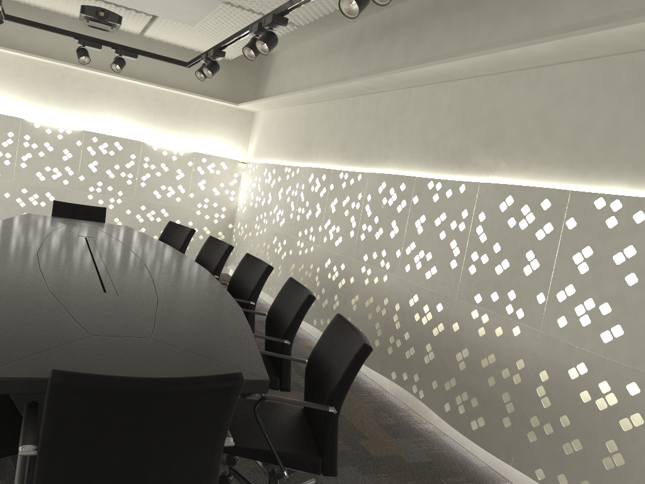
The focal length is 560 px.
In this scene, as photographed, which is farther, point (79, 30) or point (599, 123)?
point (79, 30)

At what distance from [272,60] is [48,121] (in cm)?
252

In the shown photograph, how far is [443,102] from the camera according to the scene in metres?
3.51

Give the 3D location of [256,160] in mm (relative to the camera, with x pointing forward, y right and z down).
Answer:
(6546, -771, -956)

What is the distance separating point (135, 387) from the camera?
1161 mm

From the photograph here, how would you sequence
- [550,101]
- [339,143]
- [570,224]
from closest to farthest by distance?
1. [570,224]
2. [550,101]
3. [339,143]

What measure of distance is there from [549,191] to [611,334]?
2.33ft

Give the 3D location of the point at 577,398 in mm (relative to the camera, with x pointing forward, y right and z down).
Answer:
(2332, 1064, 653)

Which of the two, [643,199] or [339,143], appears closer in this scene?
[643,199]

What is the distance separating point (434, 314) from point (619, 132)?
4.47 feet

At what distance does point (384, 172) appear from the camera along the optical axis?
13.2ft

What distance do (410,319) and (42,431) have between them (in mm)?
2515

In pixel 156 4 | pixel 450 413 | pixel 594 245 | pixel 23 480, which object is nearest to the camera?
pixel 23 480

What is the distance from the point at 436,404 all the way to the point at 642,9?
2.16 m

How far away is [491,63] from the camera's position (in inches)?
115

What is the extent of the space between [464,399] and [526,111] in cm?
156

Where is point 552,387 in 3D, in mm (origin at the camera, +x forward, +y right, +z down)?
(2452, 1008, 637)

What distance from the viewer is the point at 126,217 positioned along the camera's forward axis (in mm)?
6251

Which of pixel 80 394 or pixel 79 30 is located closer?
pixel 80 394

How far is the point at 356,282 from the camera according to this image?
4.07m

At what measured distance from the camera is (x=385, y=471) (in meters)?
2.56

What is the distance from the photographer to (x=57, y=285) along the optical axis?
87.6 inches

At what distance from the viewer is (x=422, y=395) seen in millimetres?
3350
